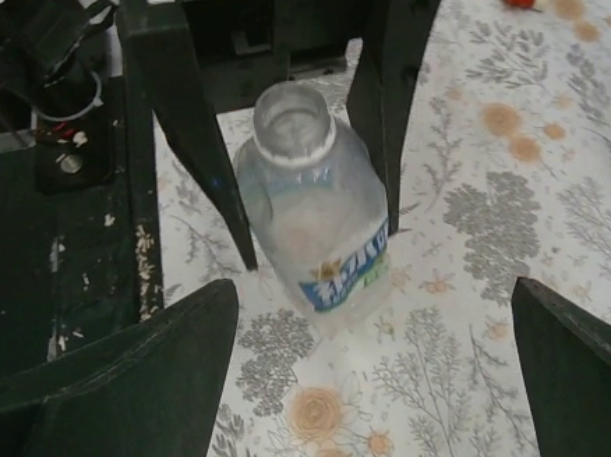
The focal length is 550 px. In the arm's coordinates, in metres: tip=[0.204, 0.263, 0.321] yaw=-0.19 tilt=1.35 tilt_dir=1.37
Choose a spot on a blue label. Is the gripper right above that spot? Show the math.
Blue label: at (338, 277)
Where the gripper would land: (364, 429)
Error right in the image ≈ -0.014 m
Error up in the image ≈ 0.040 m
Image right, in the arm's axes = (cos(yaw), sin(yaw)) = (cos(-0.19), sin(-0.19)) = (0.982, -0.189)
Image up, in the arm's axes = (-sin(yaw), cos(yaw)) = (0.189, 0.982)
Move = error right · image right + error up · image up = -0.014 · (0.982, -0.189) + 0.040 · (0.189, 0.982) = (-0.006, 0.042) m
Target = tip + move = (0.204, 0.263) + (-0.006, 0.042) = (0.198, 0.305) m
Distance to move = √((-0.006)² + 0.042²) = 0.042 m
Lined up (within 0.02 m)? 0.042 ≥ 0.02, so no
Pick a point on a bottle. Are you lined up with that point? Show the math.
Bottle: at (313, 192)
Where the gripper would land: (364, 429)
Error right in the image ≈ -0.023 m
Error up in the image ≈ 0.059 m
Image right, in the arm's axes = (cos(yaw), sin(yaw)) = (cos(-0.19), sin(-0.19)) = (0.982, -0.189)
Image up, in the arm's axes = (-sin(yaw), cos(yaw)) = (0.189, 0.982)
Move = error right · image right + error up · image up = -0.023 · (0.982, -0.189) + 0.059 · (0.189, 0.982) = (-0.011, 0.062) m
Target = tip + move = (0.204, 0.263) + (-0.011, 0.062) = (0.193, 0.325) m
Distance to move = √((-0.011)² + 0.062²) = 0.063 m
Lined up (within 0.02 m)? 0.063 ≥ 0.02, so no
